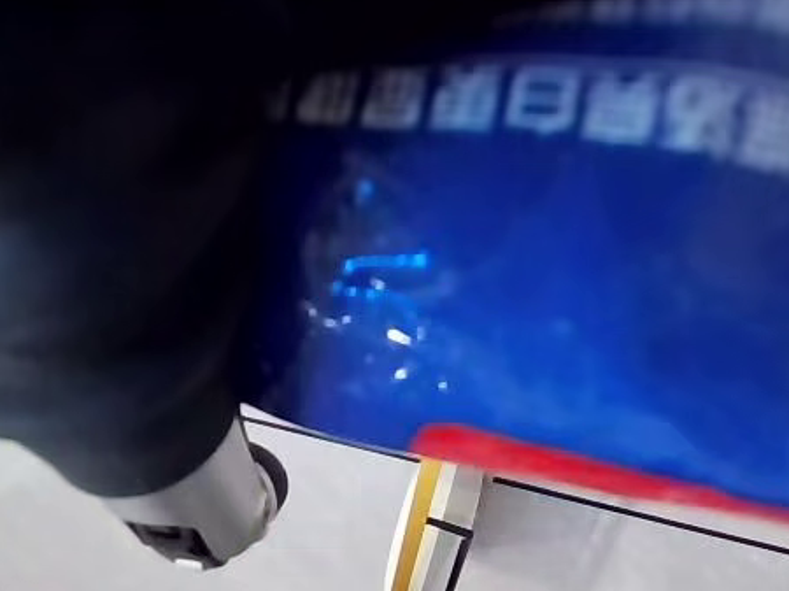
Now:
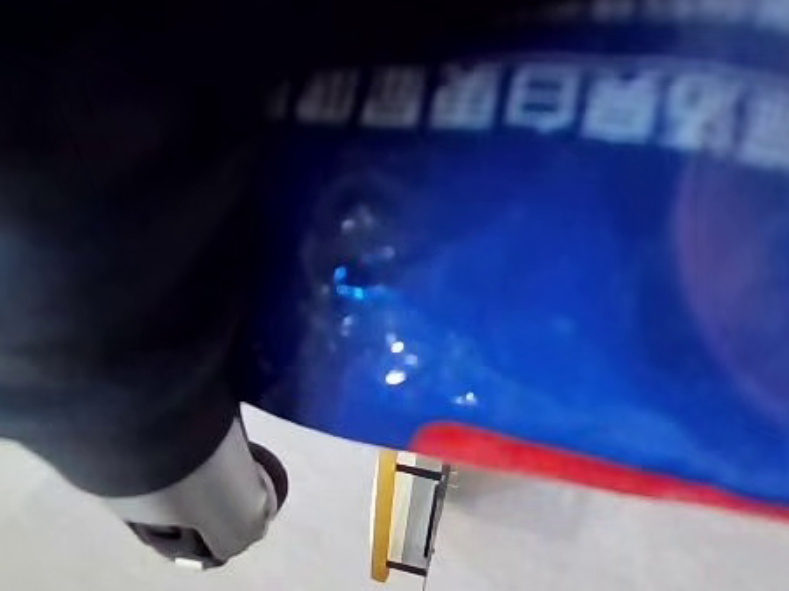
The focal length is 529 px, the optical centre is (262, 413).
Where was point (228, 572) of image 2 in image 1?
[225, 590]
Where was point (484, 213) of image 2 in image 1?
on the gripper
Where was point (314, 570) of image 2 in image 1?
out of view
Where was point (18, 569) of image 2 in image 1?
[6, 564]
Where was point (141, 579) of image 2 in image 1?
[133, 588]
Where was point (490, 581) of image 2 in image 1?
out of view
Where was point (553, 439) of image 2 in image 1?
on the gripper
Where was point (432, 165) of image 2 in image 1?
on the gripper
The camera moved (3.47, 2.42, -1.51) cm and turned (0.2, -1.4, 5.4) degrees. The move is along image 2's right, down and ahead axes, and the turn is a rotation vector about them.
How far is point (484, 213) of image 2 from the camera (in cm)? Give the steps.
In image 1: it moves with the camera, so can't triangulate
Estimated depth: about 6.1 cm
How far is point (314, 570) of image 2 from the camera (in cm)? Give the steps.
In image 1: out of view, so can't triangulate
Estimated depth: about 65.5 cm
